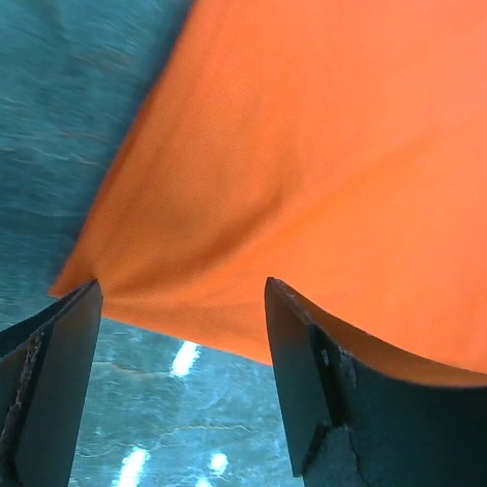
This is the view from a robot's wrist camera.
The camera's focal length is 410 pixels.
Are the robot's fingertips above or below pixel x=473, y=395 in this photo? In the photo, the robot's fingertips are above pixel x=473, y=395.
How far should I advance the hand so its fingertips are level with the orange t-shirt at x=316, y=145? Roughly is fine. About 66 millimeters, forward only.
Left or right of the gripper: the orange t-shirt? Pretty sure it's right.
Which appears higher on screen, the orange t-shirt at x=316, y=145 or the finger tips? The orange t-shirt at x=316, y=145 is higher in the photo.
